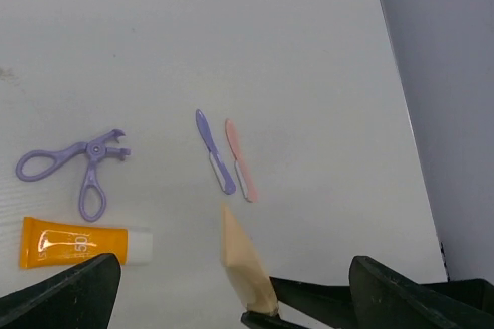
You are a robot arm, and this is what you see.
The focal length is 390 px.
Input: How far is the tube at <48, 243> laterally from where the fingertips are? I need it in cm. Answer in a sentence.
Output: Laterally, the tube at <48, 243> lies away from the gripper tips by 17.1 centimeters to the left.
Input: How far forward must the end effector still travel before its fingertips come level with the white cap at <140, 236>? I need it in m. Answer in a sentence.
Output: Projected onto the approach axis, the distance from the fingertips to the white cap at <140, 236> comes to 0.157 meters.
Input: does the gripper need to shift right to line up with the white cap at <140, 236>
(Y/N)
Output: N
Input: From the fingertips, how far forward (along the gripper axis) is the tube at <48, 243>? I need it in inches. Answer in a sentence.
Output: The approach-axis offset between the TCP and the tube at <48, 243> is 4.6 inches.
